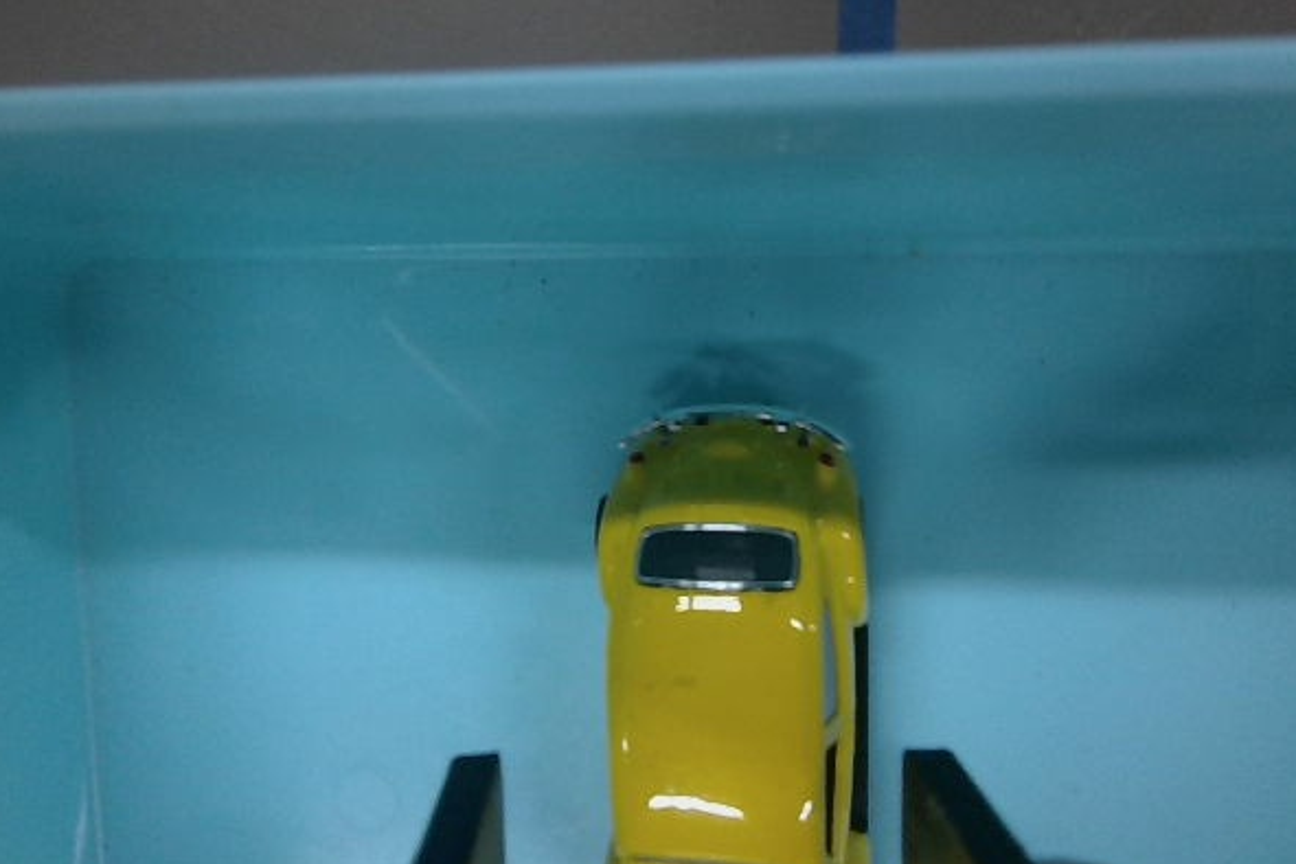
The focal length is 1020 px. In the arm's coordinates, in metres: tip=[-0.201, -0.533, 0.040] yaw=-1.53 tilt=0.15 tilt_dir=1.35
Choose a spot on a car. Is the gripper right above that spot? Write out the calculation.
Car: at (731, 531)
Spot straight below the gripper: (703, 780)
Gap right in the picture ~ 0.005 m
Gap up in the picture ~ 0.042 m
Picture right, in the arm's axes = (cos(yaw), sin(yaw)) = (cos(-1.53), sin(-1.53)) = (0.041, -0.999)
Picture up, in the arm's axes = (-sin(yaw), cos(yaw)) = (0.999, 0.041)
Move = gap right * picture right + gap up * picture up = 0.005 * (0.041, -0.999) + 0.042 * (0.999, 0.041) = (0.042, -0.003) m
Goal = tip + move = (-0.201, -0.533) + (0.042, -0.003) = (-0.159, -0.536) m
Distance to move = sqrt(0.042**2 + (-0.003)**2) = 0.042 m
Lined up (within 0.02 m)? 0.042 >= 0.02, so no
